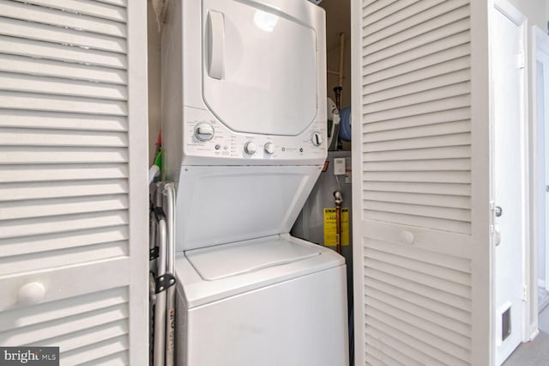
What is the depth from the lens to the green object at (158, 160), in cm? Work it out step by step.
Edges: (159, 147), (159, 171)
True size across the view ≈ 15.5 cm
Apparent size = 171 - 147 = 24 px
Focal length ≈ 260 px
Depth = focal length × true size / apparent size = 260 × 15.5 / 24 = 167.9 cm
